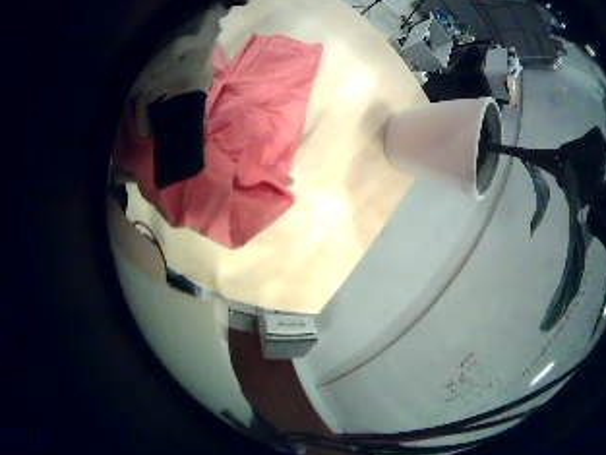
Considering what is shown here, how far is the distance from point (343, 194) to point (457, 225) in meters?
0.64

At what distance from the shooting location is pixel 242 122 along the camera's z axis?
19.9 centimetres

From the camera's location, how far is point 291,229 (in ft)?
1.10

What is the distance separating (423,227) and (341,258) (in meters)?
0.55

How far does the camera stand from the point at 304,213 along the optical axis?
32.1 cm

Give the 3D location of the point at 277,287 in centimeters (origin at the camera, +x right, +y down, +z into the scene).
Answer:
(-7.7, 16.4, 41.8)

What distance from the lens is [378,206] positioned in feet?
1.10

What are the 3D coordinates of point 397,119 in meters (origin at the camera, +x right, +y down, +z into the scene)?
(0.170, -0.217, 0.193)

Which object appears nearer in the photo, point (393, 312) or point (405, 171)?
point (405, 171)

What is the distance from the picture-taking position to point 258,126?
0.670 ft

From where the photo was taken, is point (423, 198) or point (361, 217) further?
point (423, 198)

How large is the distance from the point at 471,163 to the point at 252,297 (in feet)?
1.85

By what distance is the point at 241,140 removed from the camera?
0.21m

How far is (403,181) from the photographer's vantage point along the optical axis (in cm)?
30.5

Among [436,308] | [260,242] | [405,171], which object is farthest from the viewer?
[436,308]

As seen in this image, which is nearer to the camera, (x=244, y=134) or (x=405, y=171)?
(x=244, y=134)

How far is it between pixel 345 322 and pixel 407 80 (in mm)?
1273

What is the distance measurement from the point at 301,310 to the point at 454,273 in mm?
663

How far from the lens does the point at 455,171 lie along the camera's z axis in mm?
112

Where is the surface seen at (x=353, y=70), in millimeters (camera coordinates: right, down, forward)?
(61, -303, 172)

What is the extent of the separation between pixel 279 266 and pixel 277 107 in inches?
13.14

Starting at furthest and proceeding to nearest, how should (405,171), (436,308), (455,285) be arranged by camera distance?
(436,308), (455,285), (405,171)

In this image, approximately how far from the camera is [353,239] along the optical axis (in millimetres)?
374
